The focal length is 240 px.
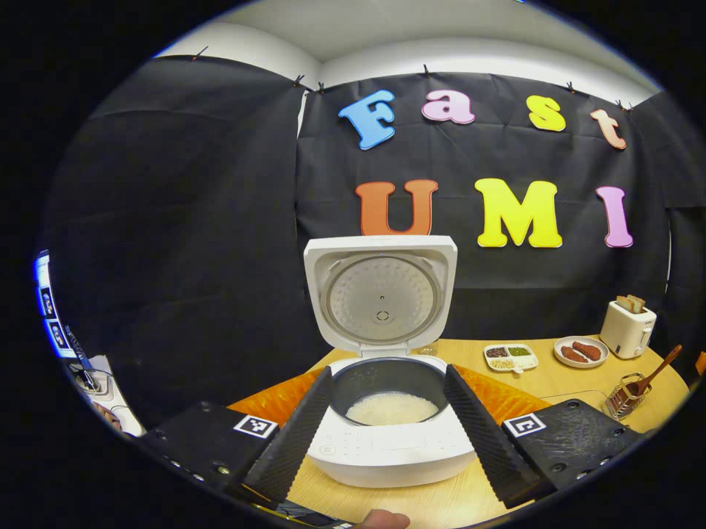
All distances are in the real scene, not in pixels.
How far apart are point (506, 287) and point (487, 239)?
0.664ft

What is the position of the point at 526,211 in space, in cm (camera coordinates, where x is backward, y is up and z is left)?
(-63.1, 21.9, -59.2)

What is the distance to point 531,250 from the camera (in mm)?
631

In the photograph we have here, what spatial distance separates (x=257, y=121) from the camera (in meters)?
0.689

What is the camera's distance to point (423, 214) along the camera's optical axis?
2.550ft

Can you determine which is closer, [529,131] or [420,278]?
[420,278]

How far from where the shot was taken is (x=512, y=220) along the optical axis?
65.8 centimetres

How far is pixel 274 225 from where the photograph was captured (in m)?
0.834

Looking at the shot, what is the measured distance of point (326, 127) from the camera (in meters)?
0.854

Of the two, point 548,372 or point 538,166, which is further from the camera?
point 538,166

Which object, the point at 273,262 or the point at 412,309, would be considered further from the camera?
the point at 273,262

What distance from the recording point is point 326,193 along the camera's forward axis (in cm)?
88.0

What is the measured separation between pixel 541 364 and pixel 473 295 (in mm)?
368

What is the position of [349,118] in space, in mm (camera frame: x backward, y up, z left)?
(-819, 700, 48)

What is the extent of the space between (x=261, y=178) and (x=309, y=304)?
1.966 feet

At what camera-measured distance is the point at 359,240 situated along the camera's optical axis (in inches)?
13.25

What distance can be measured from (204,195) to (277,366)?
2.484 feet
